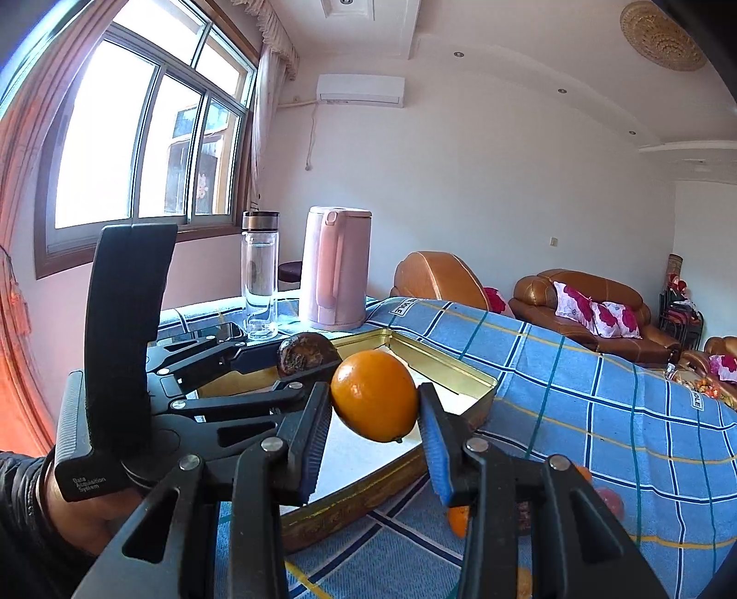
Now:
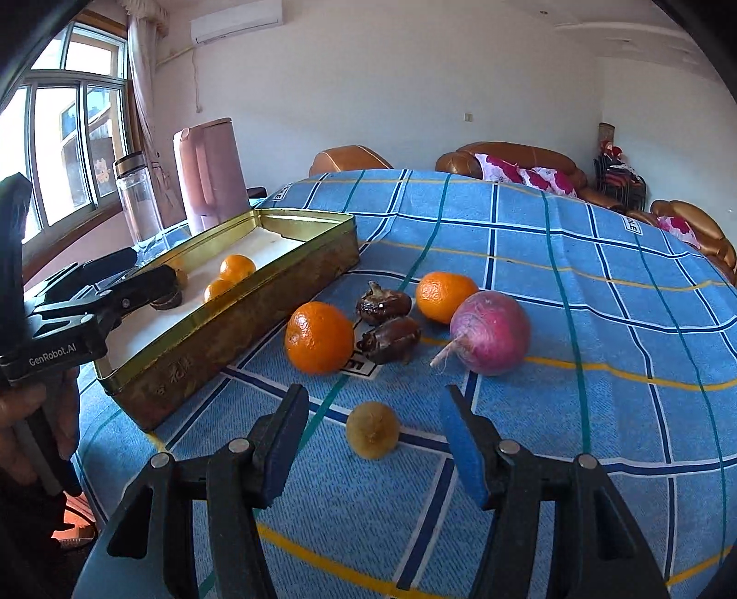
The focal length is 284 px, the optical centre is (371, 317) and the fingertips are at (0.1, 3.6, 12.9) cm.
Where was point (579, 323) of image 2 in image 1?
[644, 502]
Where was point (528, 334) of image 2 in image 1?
[621, 520]
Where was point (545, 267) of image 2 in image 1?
[626, 446]
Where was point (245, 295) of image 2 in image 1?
[417, 457]
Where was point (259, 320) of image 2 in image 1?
[414, 473]
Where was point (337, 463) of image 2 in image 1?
out of view
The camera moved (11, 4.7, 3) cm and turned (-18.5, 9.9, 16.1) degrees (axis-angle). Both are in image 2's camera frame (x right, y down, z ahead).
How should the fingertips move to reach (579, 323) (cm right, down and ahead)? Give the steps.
In image 1: (644, 502)
Lens distortion: too large to triangulate
Depth ≈ 19.3 cm
Right of the camera ≈ 17.6 cm
Down from the camera ≈ 0.5 cm
From the fingertips = (right, down, depth) − fingertips = (17.6, 0.5, 19.3) − (0.1, 3.6, 12.9) = (17.5, -3.1, 6.4) cm
Would the fingertips close on that exact spot? no
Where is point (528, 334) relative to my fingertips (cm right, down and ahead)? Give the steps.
In image 1: (621, 520)
Lens distortion: too large to triangulate
Depth ≈ 14.7 cm
Right of the camera ≈ 9.1 cm
Down from the camera ≈ 1.0 cm
From the fingertips = (right, down, depth) − fingertips = (9.1, 1.0, 14.7) − (0.1, 3.6, 12.9) = (9.0, -2.6, 1.8) cm
Would the fingertips close on that exact spot? no
